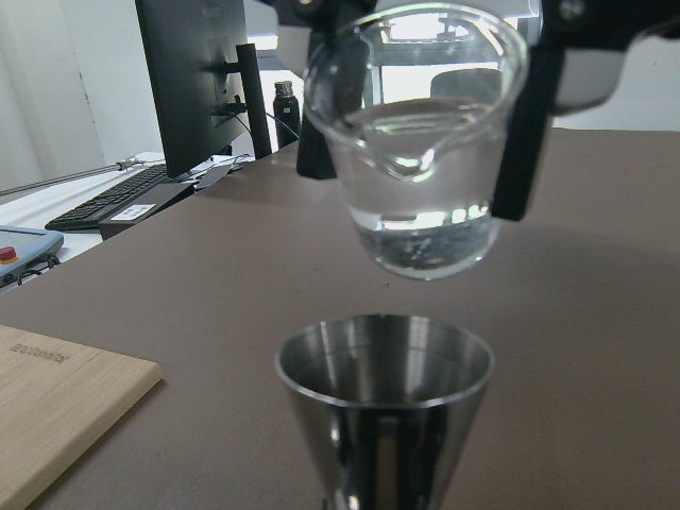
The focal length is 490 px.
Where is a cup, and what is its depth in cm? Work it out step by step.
Pixel: (411, 89)
Edge pixels: (309, 118), (502, 153)
Size in pixels = sqrt((502 - 309)**2 + (153 - 118)**2) = 196 px
Physical size ~ 4.6 cm
Depth = focal length * physical size / size in pixels = 490 * 4.6 / 196 = 11.5 cm
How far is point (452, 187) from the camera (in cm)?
11.4
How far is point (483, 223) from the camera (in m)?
0.123
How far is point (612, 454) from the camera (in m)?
0.330
